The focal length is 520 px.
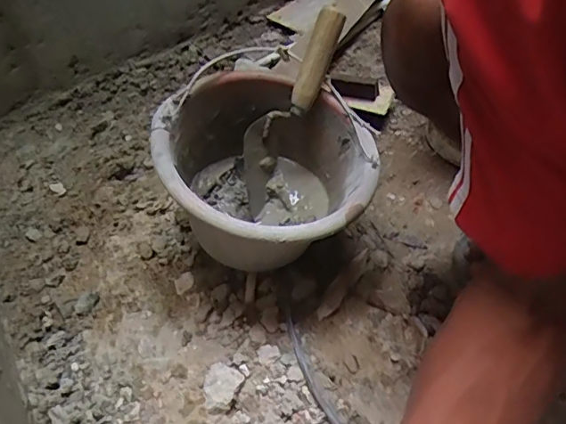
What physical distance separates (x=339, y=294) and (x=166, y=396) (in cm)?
22.4

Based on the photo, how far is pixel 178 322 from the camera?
61.0cm

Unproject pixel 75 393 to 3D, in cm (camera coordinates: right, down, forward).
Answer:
(-23.1, 20.2, 57.7)

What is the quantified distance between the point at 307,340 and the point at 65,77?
630 mm

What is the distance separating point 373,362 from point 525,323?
8.78 inches

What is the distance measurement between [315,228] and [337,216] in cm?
2.8

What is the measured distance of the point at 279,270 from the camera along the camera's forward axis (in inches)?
25.62

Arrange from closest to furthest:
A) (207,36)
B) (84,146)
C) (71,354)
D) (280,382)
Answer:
(280,382)
(71,354)
(84,146)
(207,36)

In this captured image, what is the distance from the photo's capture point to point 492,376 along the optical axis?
14.30 inches

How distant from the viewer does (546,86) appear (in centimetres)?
27.7

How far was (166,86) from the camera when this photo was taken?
90.4 cm

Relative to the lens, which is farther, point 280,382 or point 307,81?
point 307,81

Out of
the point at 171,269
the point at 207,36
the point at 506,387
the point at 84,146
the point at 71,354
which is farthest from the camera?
the point at 207,36

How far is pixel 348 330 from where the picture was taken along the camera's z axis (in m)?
0.590

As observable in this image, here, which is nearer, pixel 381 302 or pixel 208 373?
pixel 208 373

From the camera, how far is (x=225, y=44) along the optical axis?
39.91 inches

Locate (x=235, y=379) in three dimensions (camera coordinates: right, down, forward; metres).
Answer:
(-0.051, 0.179, 0.554)

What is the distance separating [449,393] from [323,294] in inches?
10.41

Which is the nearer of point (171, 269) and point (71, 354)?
point (71, 354)

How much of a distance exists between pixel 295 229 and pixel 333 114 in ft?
0.638

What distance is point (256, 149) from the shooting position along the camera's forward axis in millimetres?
643

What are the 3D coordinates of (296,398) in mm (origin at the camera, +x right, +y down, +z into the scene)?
(14, 194, 538)

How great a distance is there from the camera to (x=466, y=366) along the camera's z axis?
36.9 cm
